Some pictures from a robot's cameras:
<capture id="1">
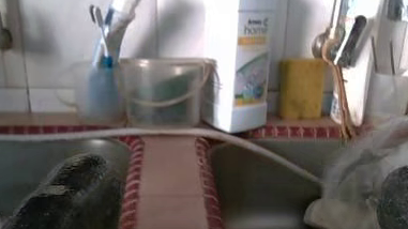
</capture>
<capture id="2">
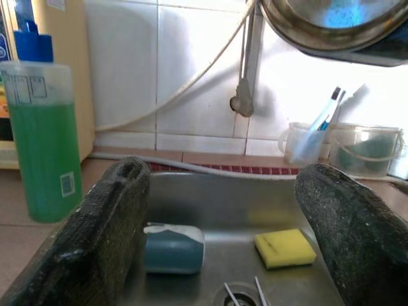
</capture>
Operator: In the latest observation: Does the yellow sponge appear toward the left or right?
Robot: right
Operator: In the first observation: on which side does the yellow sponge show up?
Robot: right
